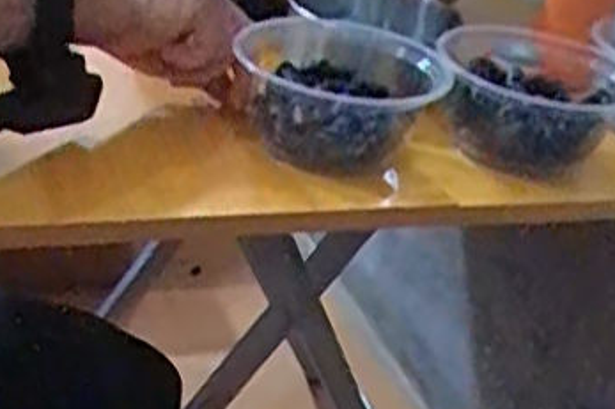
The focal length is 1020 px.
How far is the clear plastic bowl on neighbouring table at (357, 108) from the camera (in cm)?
69.7
